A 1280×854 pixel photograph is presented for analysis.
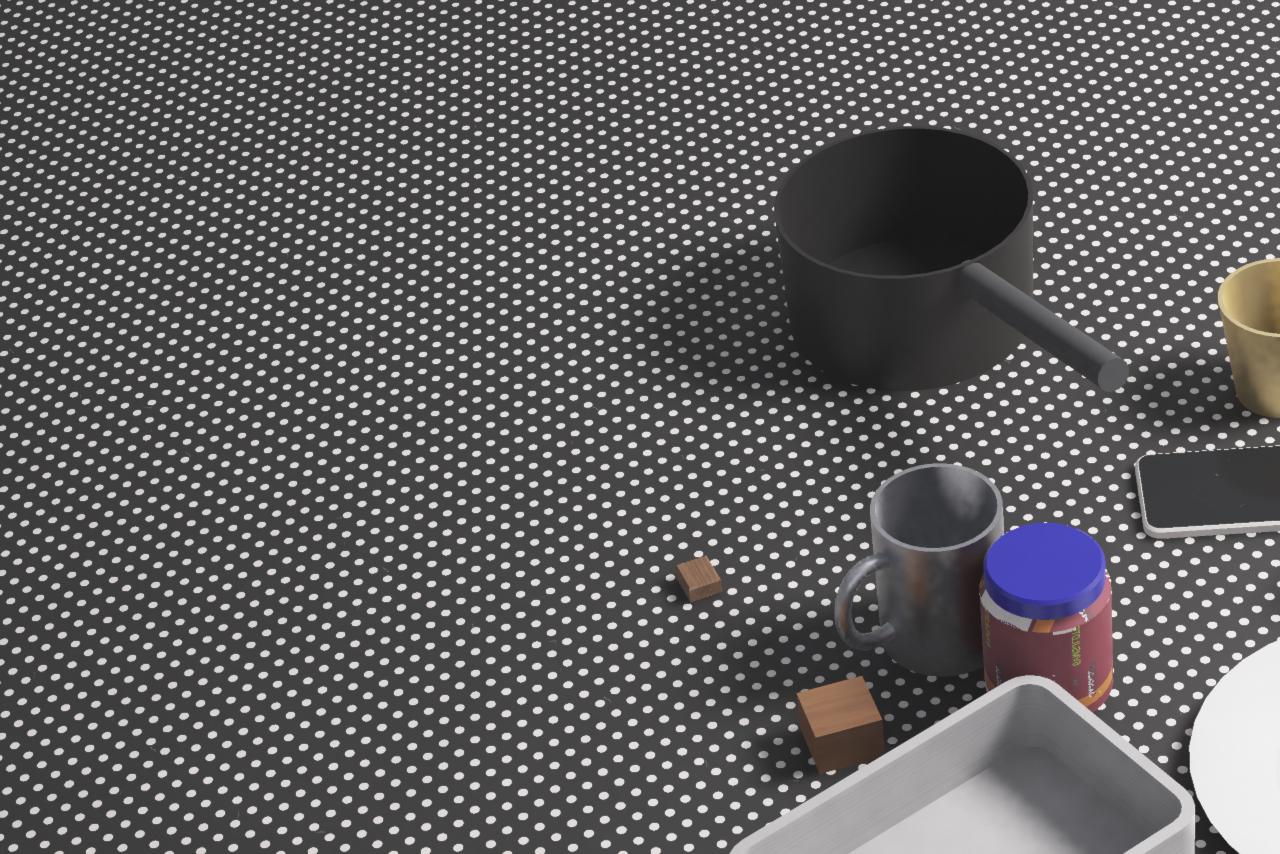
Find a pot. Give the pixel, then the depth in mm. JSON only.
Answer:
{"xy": [912, 229], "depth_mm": 2096}

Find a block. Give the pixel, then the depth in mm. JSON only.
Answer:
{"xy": [698, 578], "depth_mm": 1848}

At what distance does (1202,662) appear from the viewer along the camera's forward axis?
5.777ft

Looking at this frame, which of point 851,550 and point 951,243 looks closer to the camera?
point 851,550

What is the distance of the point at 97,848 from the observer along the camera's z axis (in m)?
1.75

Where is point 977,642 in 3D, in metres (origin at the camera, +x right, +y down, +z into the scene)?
(0.197, 0.126, 1.764)

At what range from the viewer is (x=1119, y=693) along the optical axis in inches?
68.88

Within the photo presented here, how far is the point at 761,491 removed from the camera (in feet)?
6.30

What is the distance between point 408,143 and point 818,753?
73.7 centimetres

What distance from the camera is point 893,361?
1.97 meters

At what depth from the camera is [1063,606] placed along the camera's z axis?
1.67 meters

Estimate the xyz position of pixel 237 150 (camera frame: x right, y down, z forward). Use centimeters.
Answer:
(-30.6, -21.0, 229.1)

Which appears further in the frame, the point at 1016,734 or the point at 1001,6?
the point at 1001,6

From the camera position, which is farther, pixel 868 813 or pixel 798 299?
pixel 798 299

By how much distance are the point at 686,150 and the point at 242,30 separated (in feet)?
1.39

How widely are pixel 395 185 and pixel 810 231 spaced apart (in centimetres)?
34.5

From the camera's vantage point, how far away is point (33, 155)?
7.606 feet

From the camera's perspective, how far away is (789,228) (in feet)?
6.66

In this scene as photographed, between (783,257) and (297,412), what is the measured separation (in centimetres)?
34.5
